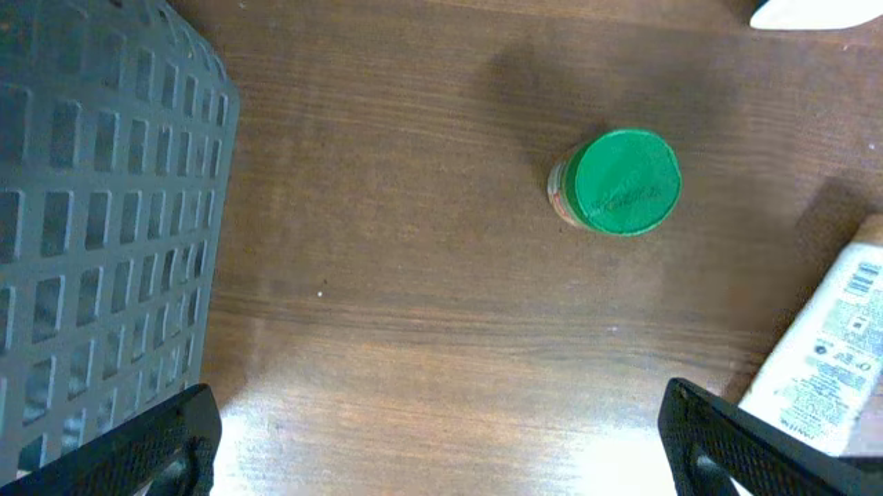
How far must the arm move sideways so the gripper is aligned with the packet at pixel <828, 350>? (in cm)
29.4cm right.
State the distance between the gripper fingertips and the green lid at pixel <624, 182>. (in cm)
Roughly 22.7cm.
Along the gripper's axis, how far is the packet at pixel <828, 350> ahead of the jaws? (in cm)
Roughly 20.0cm.
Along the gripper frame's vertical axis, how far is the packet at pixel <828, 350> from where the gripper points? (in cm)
14.6cm down.
